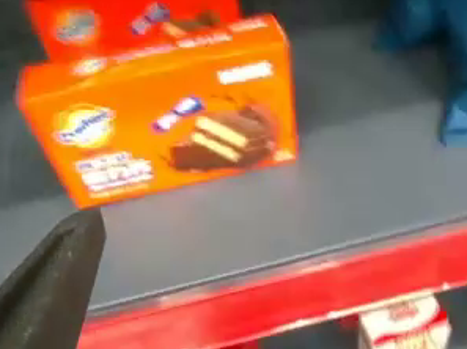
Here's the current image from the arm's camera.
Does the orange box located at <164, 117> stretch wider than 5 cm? yes
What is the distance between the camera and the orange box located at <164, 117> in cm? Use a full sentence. From the lens, the orange box located at <164, 117> is about 38.4 cm away.
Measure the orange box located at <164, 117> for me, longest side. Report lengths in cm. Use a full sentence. Measured along its longest side, the orange box located at <164, 117> is about 18.9 cm.
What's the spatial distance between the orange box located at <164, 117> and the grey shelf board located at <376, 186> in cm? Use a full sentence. Going straight from the orange box located at <164, 117> to the grey shelf board located at <376, 186> covers 17.0 cm.
